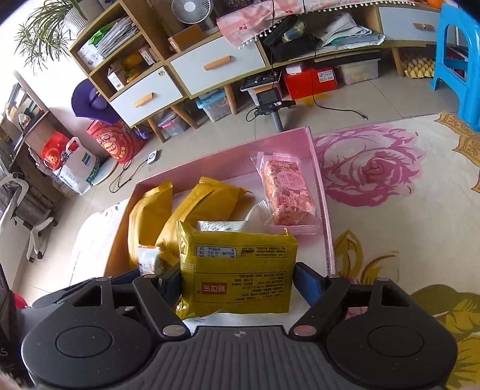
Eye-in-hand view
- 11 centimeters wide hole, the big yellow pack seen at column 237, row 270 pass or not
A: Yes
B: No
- A: Yes
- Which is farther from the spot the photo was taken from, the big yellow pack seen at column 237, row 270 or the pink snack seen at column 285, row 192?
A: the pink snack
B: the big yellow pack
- A: the pink snack
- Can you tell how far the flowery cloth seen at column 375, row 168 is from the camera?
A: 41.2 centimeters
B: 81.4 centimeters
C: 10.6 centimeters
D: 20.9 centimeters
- D: 20.9 centimeters
